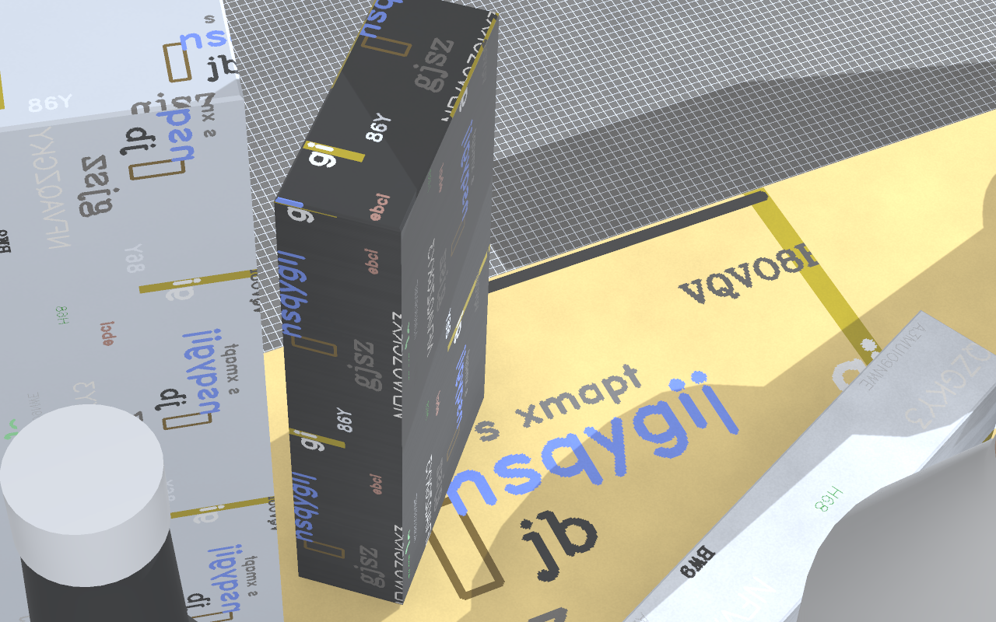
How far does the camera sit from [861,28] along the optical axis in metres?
2.234

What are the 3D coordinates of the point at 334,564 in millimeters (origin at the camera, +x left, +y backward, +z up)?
(53, -763, -83)

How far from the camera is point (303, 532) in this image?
755mm

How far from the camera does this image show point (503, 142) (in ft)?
6.961

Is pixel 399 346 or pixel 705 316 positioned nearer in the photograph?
pixel 399 346

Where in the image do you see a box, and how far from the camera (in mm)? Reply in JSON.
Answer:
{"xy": [387, 289], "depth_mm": 649}

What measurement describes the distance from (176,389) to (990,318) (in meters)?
0.380

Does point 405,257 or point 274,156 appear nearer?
point 405,257

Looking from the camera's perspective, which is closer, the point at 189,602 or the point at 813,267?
the point at 189,602

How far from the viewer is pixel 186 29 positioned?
0.524 meters

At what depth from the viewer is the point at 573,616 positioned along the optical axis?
76.9 cm

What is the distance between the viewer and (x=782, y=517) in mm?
744

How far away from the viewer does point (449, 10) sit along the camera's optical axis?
68.5 cm

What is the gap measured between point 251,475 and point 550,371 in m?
0.237

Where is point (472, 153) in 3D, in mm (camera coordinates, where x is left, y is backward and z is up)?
(8, -699, 47)

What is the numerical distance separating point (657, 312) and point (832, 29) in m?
1.426

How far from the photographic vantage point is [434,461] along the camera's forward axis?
30.00 inches

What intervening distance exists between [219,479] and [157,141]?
128 millimetres
